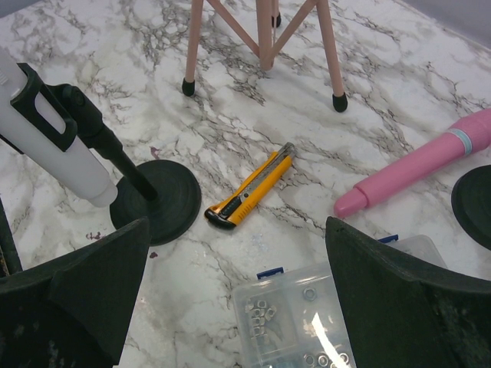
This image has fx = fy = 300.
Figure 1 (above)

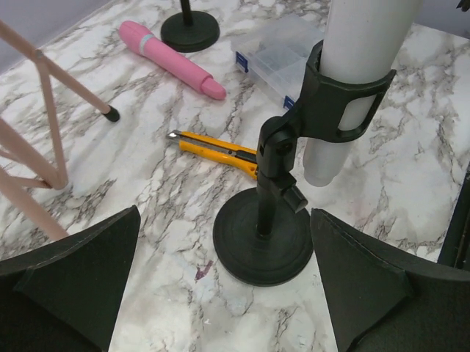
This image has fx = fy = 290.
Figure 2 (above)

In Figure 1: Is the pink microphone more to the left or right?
right
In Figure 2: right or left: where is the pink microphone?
left
